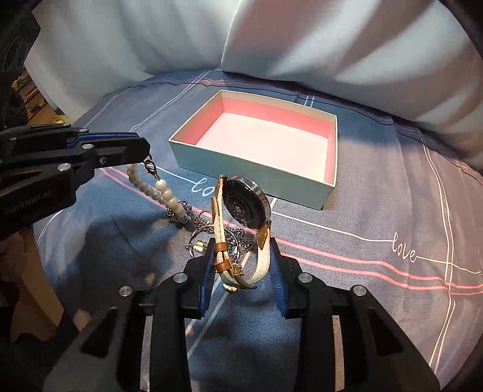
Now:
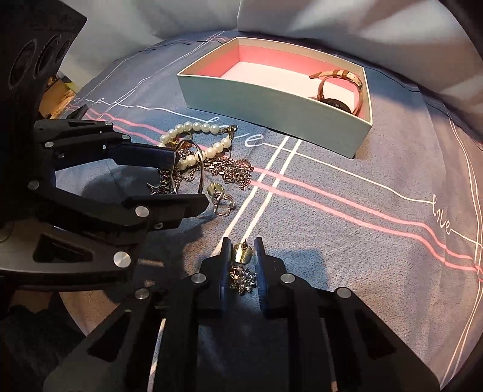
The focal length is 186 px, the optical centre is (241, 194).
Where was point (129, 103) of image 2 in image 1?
hidden
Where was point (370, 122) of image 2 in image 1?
[334, 182]
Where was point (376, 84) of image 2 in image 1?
[350, 125]
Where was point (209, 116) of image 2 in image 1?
[198, 177]
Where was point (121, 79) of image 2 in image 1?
[113, 121]
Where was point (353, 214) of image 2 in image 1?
[317, 260]
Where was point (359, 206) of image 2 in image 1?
[322, 253]
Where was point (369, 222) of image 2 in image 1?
[330, 265]
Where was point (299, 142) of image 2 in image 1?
[274, 200]
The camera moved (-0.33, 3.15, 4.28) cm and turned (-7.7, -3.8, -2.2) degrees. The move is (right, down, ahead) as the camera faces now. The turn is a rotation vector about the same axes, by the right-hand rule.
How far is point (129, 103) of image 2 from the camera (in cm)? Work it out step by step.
Same point in image 1: hidden, so can't triangulate
Depth ≈ 24.3 cm
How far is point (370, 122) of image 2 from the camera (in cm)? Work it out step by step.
Same point in image 1: (334, 182)
Lens distortion: too large to triangulate
Depth ≈ 11.7 cm
